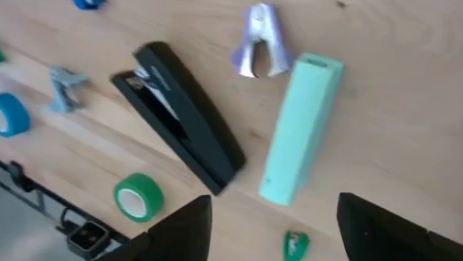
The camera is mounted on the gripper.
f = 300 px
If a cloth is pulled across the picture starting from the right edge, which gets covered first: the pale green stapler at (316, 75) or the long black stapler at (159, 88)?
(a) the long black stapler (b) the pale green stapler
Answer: (b) the pale green stapler
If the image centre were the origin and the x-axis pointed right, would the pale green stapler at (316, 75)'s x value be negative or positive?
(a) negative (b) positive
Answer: (b) positive
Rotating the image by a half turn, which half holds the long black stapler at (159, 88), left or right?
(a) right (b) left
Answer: (a) right
